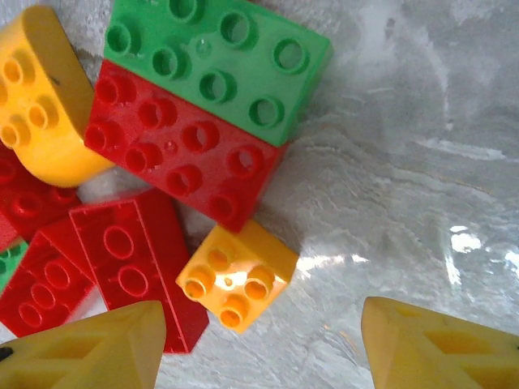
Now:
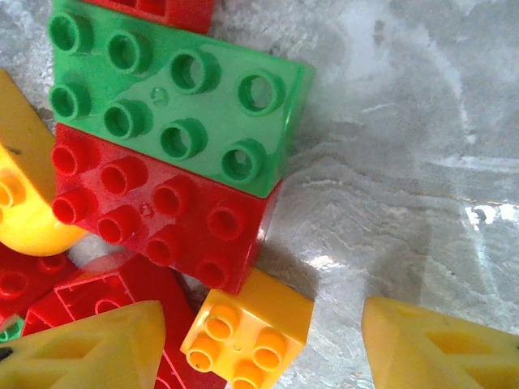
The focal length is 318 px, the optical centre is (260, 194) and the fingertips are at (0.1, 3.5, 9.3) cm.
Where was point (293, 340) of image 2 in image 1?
[279, 280]
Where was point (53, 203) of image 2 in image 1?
[86, 129]
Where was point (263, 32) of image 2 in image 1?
[296, 12]
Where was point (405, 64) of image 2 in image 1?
[407, 57]
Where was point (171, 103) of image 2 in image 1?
[213, 54]
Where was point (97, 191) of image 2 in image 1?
[128, 125]
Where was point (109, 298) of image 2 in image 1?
[121, 226]
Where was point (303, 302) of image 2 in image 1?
[290, 253]
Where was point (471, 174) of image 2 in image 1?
[445, 156]
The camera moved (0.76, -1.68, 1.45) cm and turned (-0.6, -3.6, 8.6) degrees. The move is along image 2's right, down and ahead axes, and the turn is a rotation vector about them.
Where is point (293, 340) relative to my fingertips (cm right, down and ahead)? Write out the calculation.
Match in image 1: (279, 280)
Lens distortion: small
Without the rotation = (279, 280) rotated by (0.6, 3.6, -8.6) degrees = (311, 272)
Disparity in y = 272 - 340 = -68 px
Pixels from centre = 272 - 194 = 78 px
Depth = (focal length * move down - pixels from centre * move ahead) / disparity = (318 * (-1.68) - 78 * 1.45) / (-68) = (-534.24 - 113.1) / (-68) = -647.34 / (-68) = 9.5 cm
Right of the camera = (x - centre x) * depth / focal length = (293 - 260) * 9.5 / 318 = 1.0 cm
Down from the camera = (y - centre y) * depth / focal length = (340 - 194) * 9.5 / 318 = 4.4 cm
Offset = (right, down, depth) - fingertips = (1.0, 4.4, 9.5) - (0.1, 3.5, 9.3) = (0.9, 0.9, 0.2) cm
Is that point where the fingertips would close? yes
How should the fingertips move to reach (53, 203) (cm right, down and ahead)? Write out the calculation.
Match in image 1: (86, 129)
Lens distortion: small
Without the rotation = (86, 129) rotated by (0.6, 3.6, -8.6) degrees = (103, 152)
Disparity in y = 152 - 203 = -51 px
Pixels from centre = 152 - 194 = -42 px
Depth = (focal length * move down - pixels from centre * move ahead) / disparity = (318 * (-1.68) - (-42) * 1.45) / (-51) = (-534.24 - (-60.9)) / (-51) = -473.34 / (-51) = 9.3 cm
Right of the camera = (x - centre x) * depth / focal length = (53 - 260) * 9.3 / 318 = -6.1 cm
Down from the camera = (y - centre y) * depth / focal length = (203 - 194) * 9.3 / 318 = 0.3 cm
Offset = (right, down, depth) - fingertips = (-6.1, 0.3, 9.3) - (0.1, 3.5, 9.3) = (-6.2, -3.2, 0.0) cm
Is that point where the fingertips would close? no
